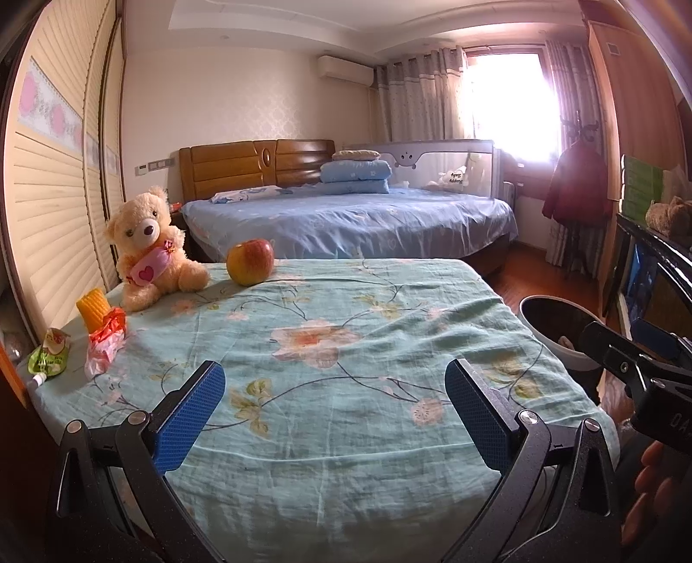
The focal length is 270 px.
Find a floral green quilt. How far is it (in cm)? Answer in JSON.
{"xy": [335, 448], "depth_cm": 17.8}
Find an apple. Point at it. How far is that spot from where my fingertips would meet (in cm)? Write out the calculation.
Where the fingertips would meet: pixel (332, 354), depth ≈ 13.1 cm
Apple: pixel (251, 259), depth ≈ 44.8 cm
Ahead = object depth - fingertip depth = 44.8 - 13.1 = 31.7 cm
Right of the fingertips ≈ -14.1 cm
Down from the fingertips ≈ -7.9 cm
Straight-line distance = √(ahead² + right² + down²) = √(31.7² + (-14.1)² + (-7.9)²) = 35.6 cm
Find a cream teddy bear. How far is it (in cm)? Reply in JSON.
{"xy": [155, 266], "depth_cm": 39.2}
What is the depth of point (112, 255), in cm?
128.1
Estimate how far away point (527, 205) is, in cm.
205.4
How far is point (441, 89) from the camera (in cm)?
222.1
